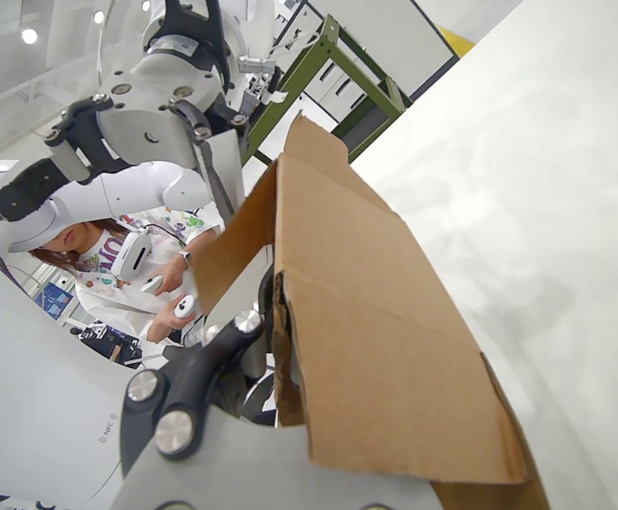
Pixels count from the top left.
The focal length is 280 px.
[INFO] camera range to pixel column 129, row 187: 16 inches
[INFO] camera range to pixel column 562, row 71: 11 inches
[INFO] camera range to pixel column 29, row 411: 12 inches
[INFO] camera range to pixel column 186, row 157: 6 inches
[INFO] camera range to pixel column 457, row 413: 3 inches
[INFO] camera range to pixel column 401, row 362: 3 inches
[INFO] depth of pixel column 50, row 408: 13 inches
